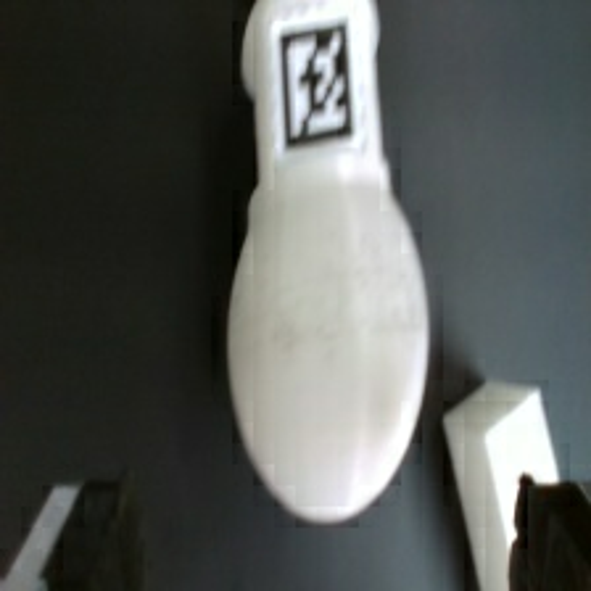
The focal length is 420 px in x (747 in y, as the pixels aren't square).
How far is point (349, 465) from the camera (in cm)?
10.8
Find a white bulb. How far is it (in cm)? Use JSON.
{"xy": [328, 336], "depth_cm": 10.1}
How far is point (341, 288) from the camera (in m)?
0.102
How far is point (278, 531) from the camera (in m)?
0.155
